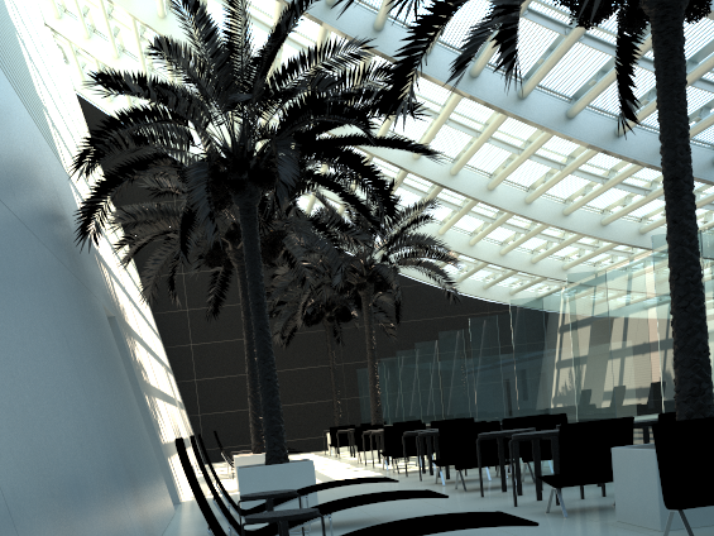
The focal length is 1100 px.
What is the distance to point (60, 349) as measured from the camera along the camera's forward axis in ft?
31.0

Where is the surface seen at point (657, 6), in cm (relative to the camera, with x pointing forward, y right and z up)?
(976, 235, 197)

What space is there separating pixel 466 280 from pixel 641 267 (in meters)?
26.4

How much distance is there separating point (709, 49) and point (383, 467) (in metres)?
9.23

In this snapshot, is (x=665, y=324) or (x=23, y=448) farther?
(x=665, y=324)

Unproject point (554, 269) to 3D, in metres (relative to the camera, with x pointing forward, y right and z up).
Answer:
(34.08, 5.78, -0.14)

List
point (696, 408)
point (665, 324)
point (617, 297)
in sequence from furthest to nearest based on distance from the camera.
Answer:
point (617, 297), point (665, 324), point (696, 408)

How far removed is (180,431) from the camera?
2767 cm

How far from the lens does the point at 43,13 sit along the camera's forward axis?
109ft

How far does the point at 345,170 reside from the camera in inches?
640

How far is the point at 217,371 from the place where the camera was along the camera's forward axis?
128 ft

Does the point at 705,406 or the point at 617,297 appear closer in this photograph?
the point at 705,406

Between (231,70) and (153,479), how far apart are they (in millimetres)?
5175

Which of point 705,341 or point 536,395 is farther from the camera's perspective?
point 536,395

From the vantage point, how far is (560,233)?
103 feet

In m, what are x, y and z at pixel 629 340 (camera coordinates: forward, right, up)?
(14.03, 3.34, -0.91)

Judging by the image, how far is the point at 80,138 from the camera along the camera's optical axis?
29.9 metres

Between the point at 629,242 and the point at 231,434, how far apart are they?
16501mm

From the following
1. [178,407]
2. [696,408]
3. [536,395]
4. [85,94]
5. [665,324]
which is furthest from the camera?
[85,94]

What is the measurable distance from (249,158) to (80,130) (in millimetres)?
18252

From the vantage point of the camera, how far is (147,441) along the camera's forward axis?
15.5 metres

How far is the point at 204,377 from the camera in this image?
1534 inches

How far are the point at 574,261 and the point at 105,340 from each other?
67.9 feet
